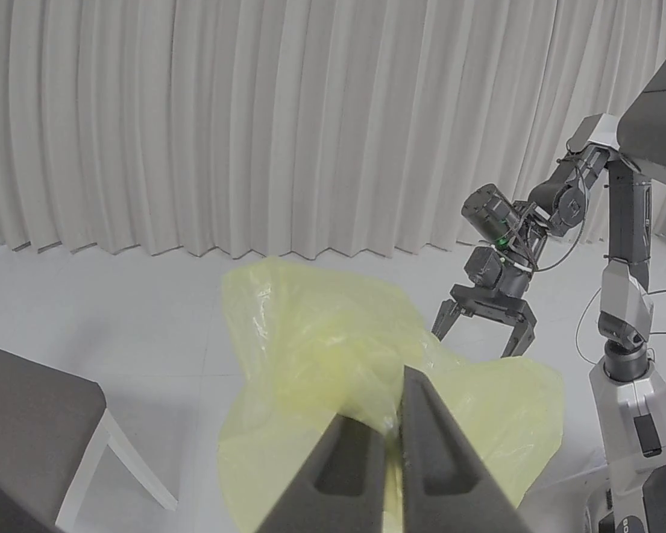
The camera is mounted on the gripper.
3D distance between the surface at <346, 61> and the surface at <217, 86> - 0.57 meters.
deeper object, the surface at <346, 61> vs the surface at <305, 250> - The surface at <305, 250>.
the surface at <540, 76> z-depth - 1.11 meters.
est. distance the surface at <268, 88> to the surface at <417, 149> - 0.74 meters.
the surface at <217, 86> depth from viewpoint - 1.16 meters.
the surface at <176, 131> distance from viewpoint - 1.22 meters.
front-most of the surface at <268, 88>, the surface at <417, 149> - The surface at <268, 88>.
